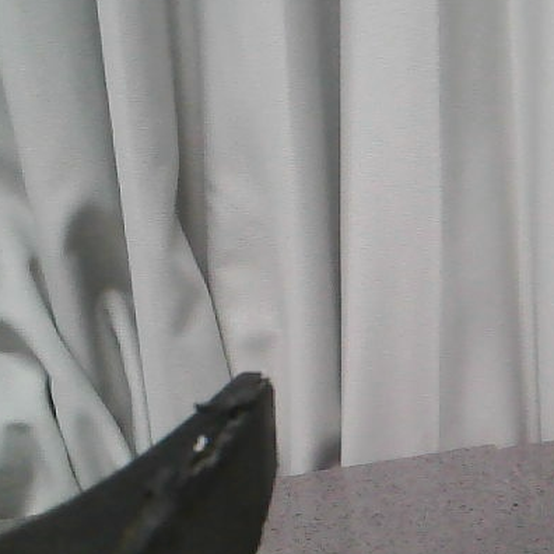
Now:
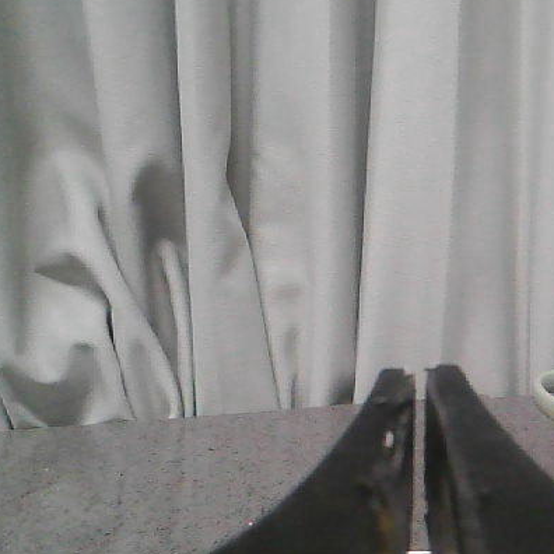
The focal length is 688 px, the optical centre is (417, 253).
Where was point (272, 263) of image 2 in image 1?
[237, 311]
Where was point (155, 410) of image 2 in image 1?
hidden
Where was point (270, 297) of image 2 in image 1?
[238, 350]
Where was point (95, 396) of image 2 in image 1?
[39, 483]
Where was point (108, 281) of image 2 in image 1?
[43, 346]
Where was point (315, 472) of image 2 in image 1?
on the gripper
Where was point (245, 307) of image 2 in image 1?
[208, 365]
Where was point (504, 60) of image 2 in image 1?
[493, 62]
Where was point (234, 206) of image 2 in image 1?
[188, 248]
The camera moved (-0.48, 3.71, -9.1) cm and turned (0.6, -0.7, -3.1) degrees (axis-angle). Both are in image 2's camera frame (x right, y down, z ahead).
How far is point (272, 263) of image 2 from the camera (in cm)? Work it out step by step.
Same point in image 1: (237, 311)
Lens distortion: small
Without the rotation = (237, 311) rotated by (-0.6, 0.7, 3.1) degrees = (243, 308)
Disparity in y = 308 - 263 = 45 px
Pixels from centre = 308 - 253 = 55 px
Depth = (focal length · move down - pixels from centre · move ahead) / disparity = (688 · 3.71 - 55 · (-9.1)) / 45 = (2552.48 - (-500.5)) / 45 = 3052.98 / 45 = 67.8 cm
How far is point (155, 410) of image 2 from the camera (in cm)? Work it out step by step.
Same point in image 1: hidden, so can't triangulate
Estimated depth ≈ 65.7 cm
